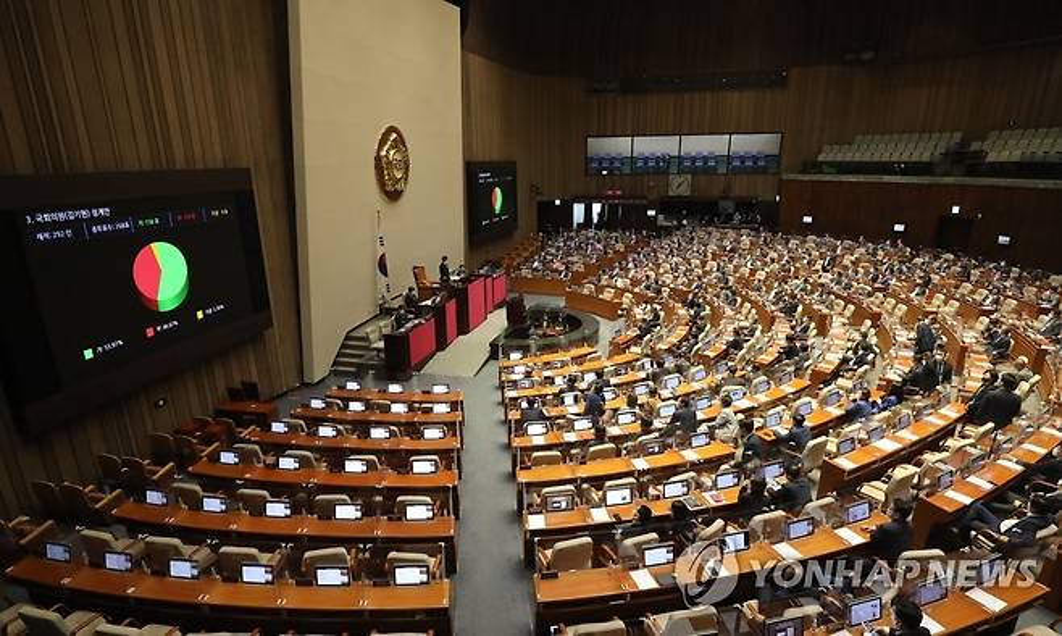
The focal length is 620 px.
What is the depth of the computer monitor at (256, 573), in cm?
684.0
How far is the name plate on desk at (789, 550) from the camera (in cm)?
713.7
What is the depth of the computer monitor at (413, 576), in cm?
673.0
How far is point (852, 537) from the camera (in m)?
7.324
